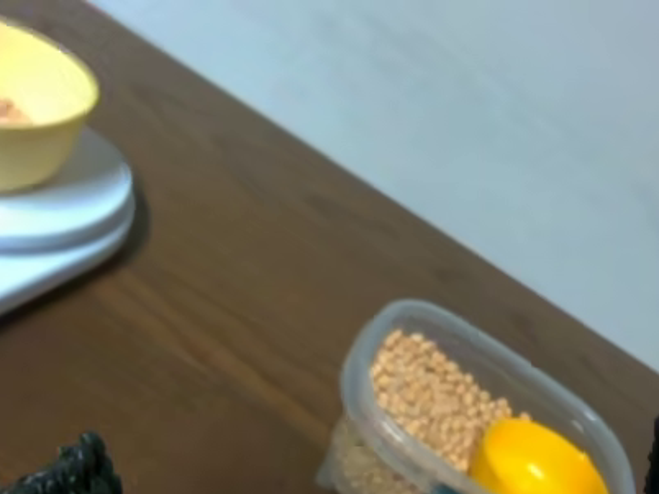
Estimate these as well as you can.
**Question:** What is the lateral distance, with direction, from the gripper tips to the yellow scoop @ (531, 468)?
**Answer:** right 8.6cm

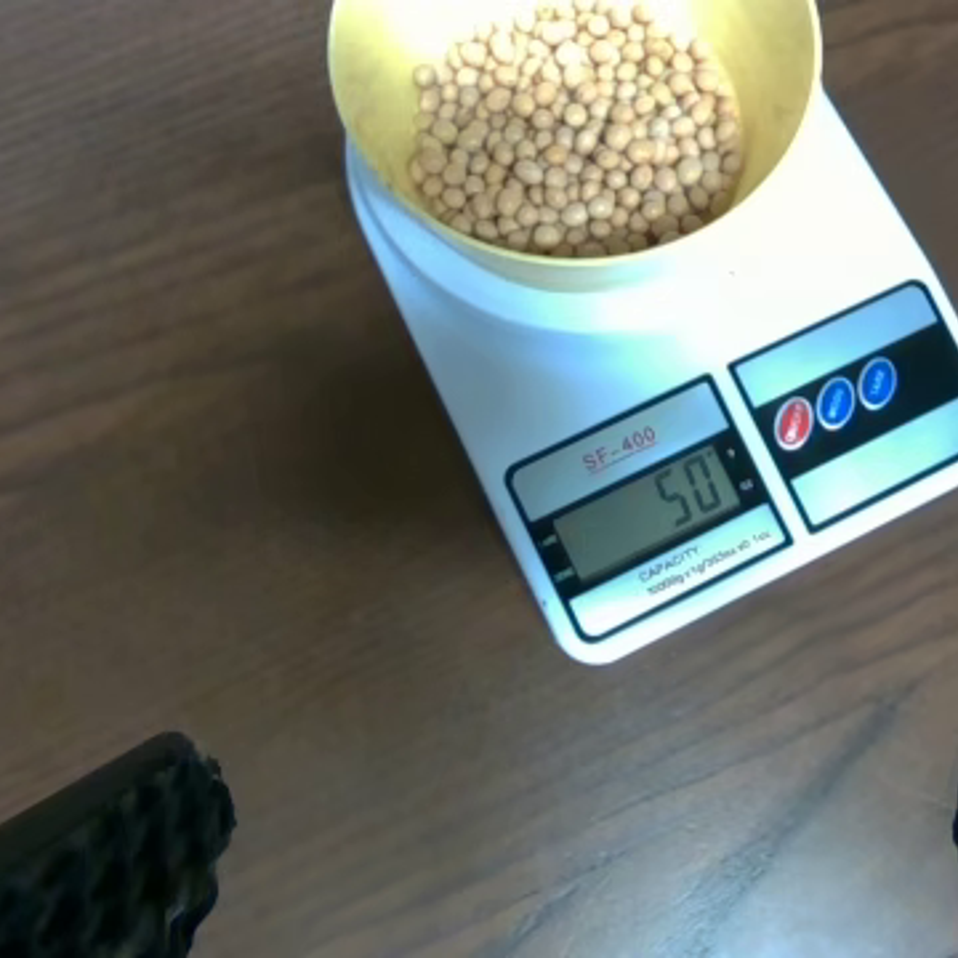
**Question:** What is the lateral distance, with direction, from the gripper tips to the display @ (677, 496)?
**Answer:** right 2.3cm

